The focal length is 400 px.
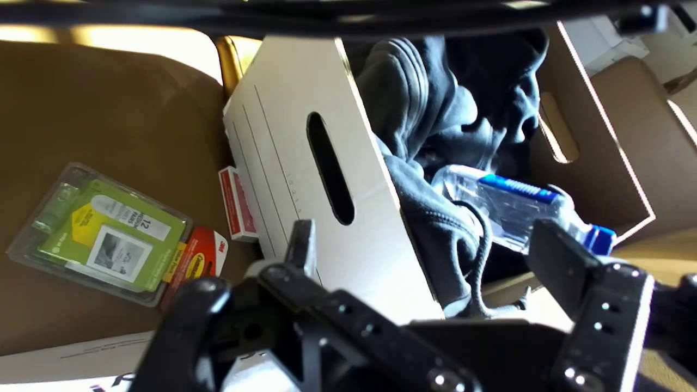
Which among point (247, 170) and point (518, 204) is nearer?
point (518, 204)

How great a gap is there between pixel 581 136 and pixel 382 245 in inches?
15.08

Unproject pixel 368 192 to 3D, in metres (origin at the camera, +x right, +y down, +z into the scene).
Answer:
(0.013, -0.003, 0.307)

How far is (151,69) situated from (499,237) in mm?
457

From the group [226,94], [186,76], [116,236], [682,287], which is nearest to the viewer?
[682,287]

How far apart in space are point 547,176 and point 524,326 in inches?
20.14

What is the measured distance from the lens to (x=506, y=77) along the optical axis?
0.47m

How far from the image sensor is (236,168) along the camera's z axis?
0.50 metres

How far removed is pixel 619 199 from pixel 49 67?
66.8 cm

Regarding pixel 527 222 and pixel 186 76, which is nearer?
pixel 527 222

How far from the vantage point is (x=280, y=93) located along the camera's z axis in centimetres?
38.4

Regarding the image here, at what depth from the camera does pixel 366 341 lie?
8.3 cm

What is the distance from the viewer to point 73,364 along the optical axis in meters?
0.28

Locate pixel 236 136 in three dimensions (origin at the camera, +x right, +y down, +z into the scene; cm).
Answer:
(-13.9, -7.4, 48.8)

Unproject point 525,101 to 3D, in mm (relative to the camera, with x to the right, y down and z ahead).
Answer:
(210, -115, 483)

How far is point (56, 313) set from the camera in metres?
0.34

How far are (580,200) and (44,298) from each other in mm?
604

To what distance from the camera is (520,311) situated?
1.002 ft

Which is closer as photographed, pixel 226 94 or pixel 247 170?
pixel 247 170

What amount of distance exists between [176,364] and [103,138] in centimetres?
40.6

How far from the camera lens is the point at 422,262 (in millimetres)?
279

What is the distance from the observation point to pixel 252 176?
47.0 centimetres

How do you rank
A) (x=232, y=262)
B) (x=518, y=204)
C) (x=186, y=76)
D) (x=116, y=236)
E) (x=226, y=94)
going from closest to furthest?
(x=116, y=236), (x=518, y=204), (x=232, y=262), (x=186, y=76), (x=226, y=94)
